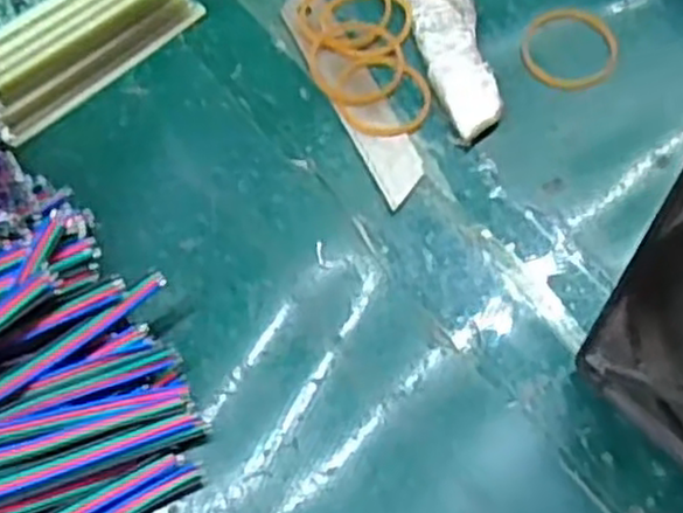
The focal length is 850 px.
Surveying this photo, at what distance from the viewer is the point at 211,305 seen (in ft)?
0.85

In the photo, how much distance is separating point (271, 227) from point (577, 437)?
0.11 m

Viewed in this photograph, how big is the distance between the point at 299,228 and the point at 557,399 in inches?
3.65

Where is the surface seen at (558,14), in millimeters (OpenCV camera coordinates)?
(77, -86, 305)

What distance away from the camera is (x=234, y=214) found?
0.27m

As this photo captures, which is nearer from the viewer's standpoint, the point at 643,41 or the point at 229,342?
the point at 229,342

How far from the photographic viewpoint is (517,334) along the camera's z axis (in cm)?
24.9

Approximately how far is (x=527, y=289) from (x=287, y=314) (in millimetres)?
72

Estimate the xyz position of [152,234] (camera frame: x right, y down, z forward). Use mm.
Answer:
(-61, -7, 274)

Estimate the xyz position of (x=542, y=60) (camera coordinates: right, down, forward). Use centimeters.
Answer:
(6.9, -6.8, 29.6)

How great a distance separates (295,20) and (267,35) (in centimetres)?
1.2

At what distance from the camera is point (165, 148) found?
0.942ft

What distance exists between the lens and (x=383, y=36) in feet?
0.99

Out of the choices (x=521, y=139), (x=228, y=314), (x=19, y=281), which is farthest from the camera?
(x=521, y=139)

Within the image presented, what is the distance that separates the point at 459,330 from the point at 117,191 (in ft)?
0.40

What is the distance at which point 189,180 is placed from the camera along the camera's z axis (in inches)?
11.10

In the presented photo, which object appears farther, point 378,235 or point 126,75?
point 126,75

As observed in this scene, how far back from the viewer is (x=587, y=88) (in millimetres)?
292

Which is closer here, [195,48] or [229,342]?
[229,342]

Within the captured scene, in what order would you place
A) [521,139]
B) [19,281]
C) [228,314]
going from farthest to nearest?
1. [521,139]
2. [228,314]
3. [19,281]

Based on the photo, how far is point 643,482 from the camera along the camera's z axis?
0.754 ft

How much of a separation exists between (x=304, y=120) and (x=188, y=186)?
0.147 ft

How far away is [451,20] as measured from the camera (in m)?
0.30
